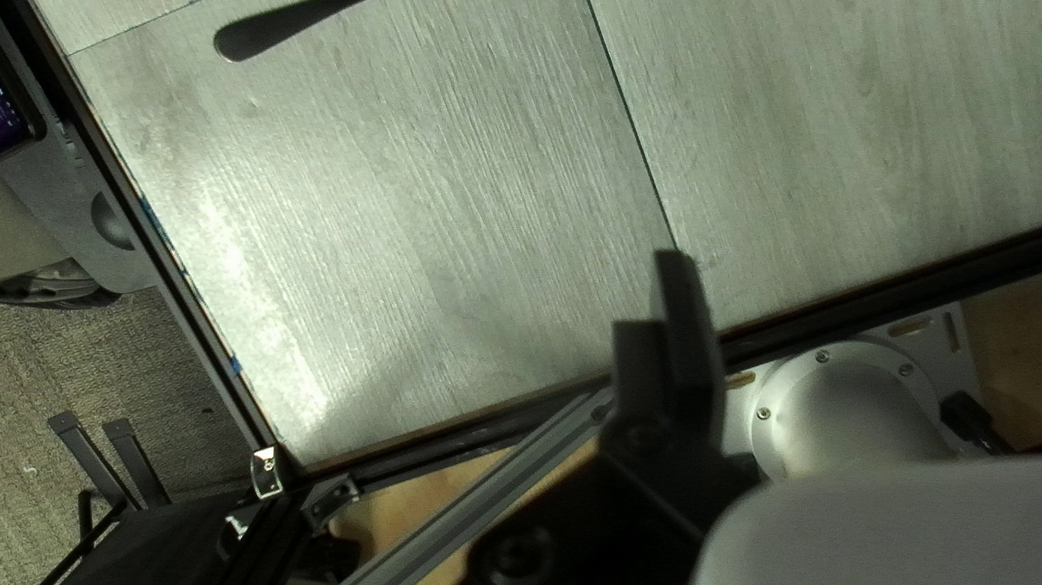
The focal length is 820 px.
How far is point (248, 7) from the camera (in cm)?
48.0
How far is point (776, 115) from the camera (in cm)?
49.4
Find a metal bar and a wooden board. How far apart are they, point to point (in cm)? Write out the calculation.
Metal bar: pixel (117, 427), depth ≈ 161.4 cm
Wooden board: pixel (880, 22), depth ≈ 47.5 cm
Difference in the image plane ≈ 119.0 cm
Depth difference = 161.4 − 47.5 = 113.9 cm
Distance = √(difference in the image plane² + depth difference²) = √(119.0² + 113.9²) = 164.7 cm
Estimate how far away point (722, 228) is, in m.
0.519
